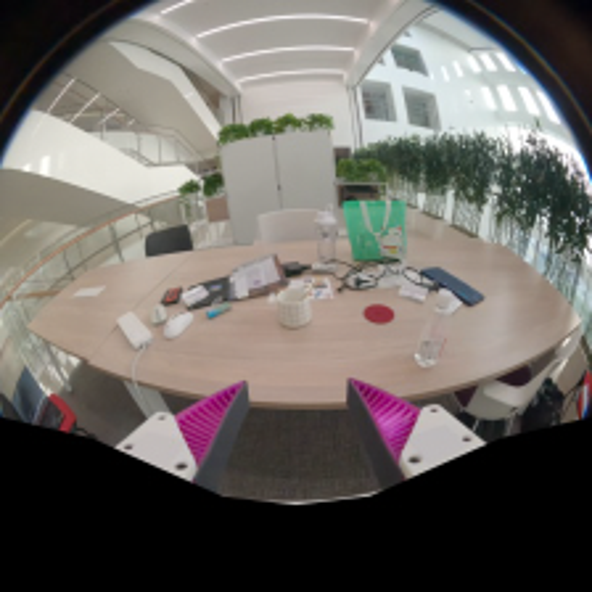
Is the pale cup near [297, 305] out past 0.34 m from the camera? True or false? Answer: true
Is the dark blue notebook near [455, 286] out past 1 m from the camera? True or false? Answer: false
Is the long oval wooden table near [265, 352] out past 1 m from the camera? True or false? Answer: false
Is the spot at pixel [257, 173] out past 5 m from the camera? True or false? Answer: false
Is the dark chair near [170, 241] out past 2.2 m from the camera? True or false? Answer: false
Is the spot at pixel [204, 138] out past 7 m from the camera? True or false? Answer: false
Check which of the spot at pixel [231, 136] and the spot at pixel [183, 387] is farther from the camera. Answer: the spot at pixel [231, 136]
How far apart are the long oval wooden table near [265, 352] and the dark chair near [170, 241] in real space, point to point, in metres? Answer: 1.57 m
